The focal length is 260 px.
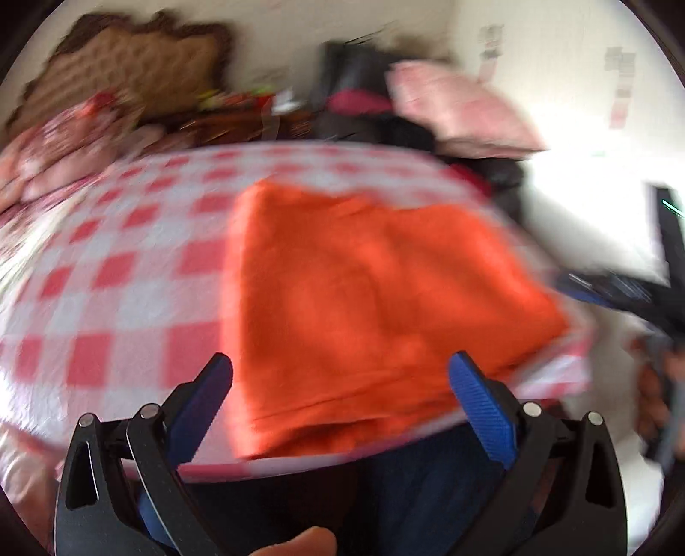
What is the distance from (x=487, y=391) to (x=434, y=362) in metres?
0.10

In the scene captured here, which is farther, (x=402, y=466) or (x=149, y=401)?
(x=402, y=466)

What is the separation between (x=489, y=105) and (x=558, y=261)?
2.210ft

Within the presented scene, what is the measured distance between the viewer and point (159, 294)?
0.21 m

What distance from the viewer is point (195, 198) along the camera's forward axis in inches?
13.07

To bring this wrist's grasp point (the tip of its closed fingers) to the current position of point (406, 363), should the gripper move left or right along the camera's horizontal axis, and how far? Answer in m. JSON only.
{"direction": "right", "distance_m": 0.045}

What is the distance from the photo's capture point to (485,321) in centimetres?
19.9

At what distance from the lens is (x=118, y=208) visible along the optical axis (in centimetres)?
30.0

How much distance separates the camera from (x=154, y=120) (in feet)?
3.25

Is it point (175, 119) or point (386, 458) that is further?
point (175, 119)

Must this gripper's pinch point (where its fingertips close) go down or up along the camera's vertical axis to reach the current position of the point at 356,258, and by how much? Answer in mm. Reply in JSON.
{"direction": "up", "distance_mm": 57}

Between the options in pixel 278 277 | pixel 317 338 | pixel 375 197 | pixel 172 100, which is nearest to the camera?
pixel 317 338

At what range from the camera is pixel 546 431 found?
0.164ft

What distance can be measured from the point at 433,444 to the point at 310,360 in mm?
193

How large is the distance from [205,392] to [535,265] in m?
0.44

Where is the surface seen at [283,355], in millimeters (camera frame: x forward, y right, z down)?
(167, -38, 47)

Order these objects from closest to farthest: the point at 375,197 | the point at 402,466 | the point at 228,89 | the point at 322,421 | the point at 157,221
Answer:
the point at 322,421
the point at 402,466
the point at 157,221
the point at 375,197
the point at 228,89

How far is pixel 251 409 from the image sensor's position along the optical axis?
138 millimetres

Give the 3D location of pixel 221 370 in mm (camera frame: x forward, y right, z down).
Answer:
(94, -47, 34)

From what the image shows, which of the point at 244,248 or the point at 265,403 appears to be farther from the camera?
the point at 244,248

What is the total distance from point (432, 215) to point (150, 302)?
311 mm

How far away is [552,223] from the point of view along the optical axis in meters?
0.81

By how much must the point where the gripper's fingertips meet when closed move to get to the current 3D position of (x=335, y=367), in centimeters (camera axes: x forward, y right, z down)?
(3.5, -0.3, 1.9)

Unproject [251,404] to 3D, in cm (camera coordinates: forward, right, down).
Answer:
(14.0, -5.3, 7.2)

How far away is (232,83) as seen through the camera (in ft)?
3.51

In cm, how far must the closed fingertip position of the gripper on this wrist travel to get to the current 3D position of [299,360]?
4.7

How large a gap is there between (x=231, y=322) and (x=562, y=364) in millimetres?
407
